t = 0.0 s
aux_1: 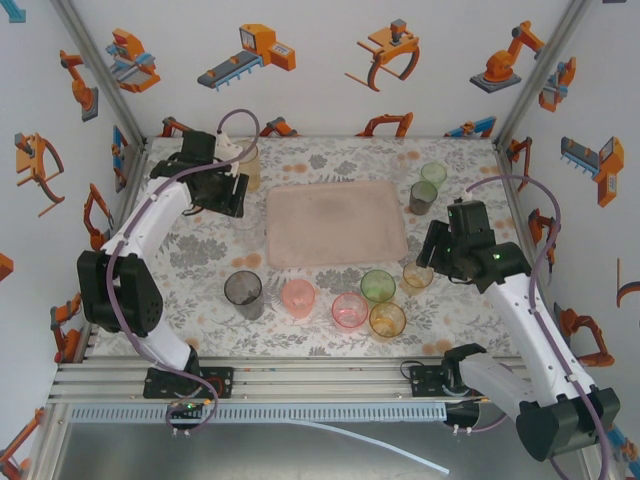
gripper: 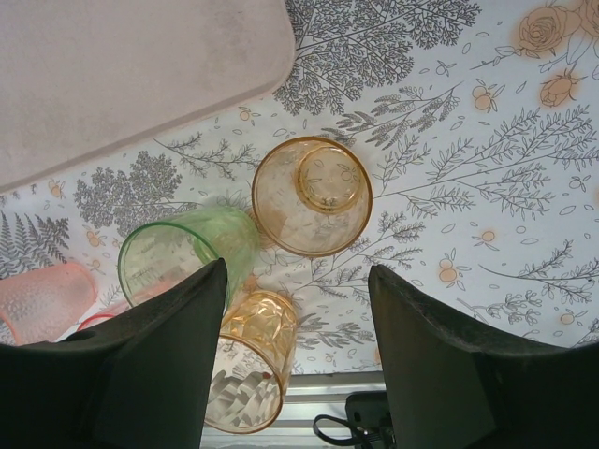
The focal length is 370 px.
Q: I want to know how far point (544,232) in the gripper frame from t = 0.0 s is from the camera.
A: Looks like 26.6 centimetres.
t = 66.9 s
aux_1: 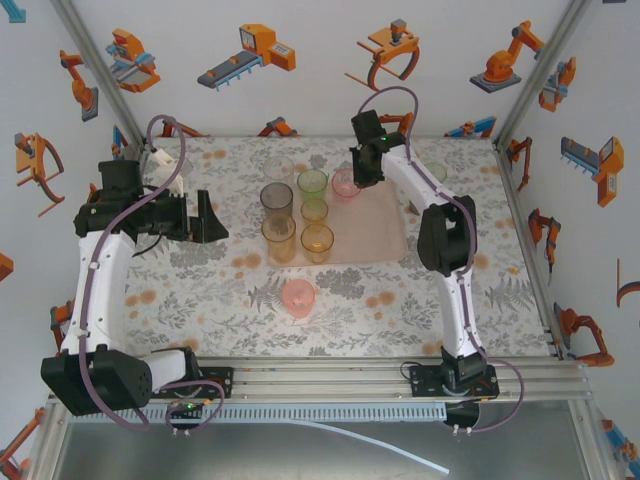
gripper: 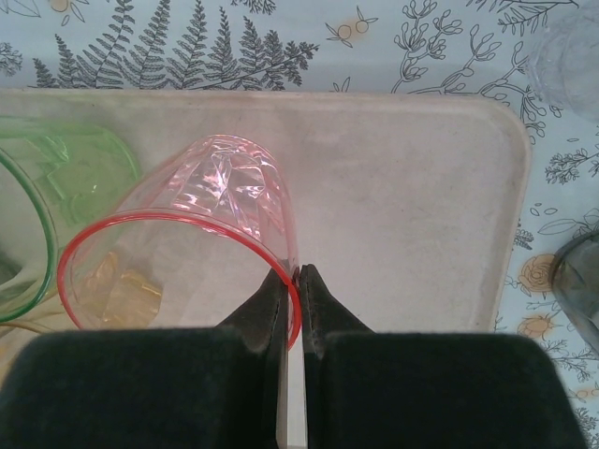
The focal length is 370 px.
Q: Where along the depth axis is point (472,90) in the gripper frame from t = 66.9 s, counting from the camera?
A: I'd say 18.9 centimetres.
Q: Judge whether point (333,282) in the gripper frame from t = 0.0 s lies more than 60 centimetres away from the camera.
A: No
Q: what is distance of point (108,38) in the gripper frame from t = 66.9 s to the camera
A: It's about 19.5 centimetres away.
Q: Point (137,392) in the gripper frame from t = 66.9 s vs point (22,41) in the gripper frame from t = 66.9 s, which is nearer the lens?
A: Should be point (137,392) in the gripper frame from t = 66.9 s.
